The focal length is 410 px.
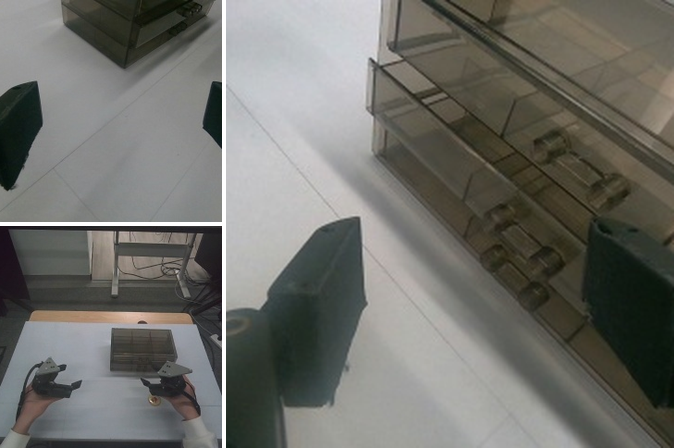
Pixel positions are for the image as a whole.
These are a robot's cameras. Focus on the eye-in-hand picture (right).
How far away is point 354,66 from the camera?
30.6cm

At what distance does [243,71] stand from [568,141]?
244 millimetres

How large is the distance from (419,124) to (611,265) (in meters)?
0.124

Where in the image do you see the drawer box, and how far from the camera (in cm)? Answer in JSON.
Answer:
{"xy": [604, 159], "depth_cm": 13.4}

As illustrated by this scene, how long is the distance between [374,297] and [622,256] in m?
0.128

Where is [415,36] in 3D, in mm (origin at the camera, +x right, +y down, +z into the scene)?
(-15, -82, 176)

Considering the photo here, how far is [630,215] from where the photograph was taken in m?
0.137

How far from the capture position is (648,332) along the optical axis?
80 mm

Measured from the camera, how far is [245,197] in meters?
0.212

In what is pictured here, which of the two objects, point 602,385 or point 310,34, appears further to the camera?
point 310,34

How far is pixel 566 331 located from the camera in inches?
7.27

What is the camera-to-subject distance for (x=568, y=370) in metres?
0.185

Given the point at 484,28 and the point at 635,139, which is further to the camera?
the point at 484,28

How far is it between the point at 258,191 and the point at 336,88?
0.350 ft

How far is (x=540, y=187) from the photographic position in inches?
6.05

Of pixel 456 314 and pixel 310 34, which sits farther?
pixel 310 34

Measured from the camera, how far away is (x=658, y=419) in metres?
0.168

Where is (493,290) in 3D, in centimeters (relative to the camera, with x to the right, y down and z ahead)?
(2.2, 3.3, 20.4)
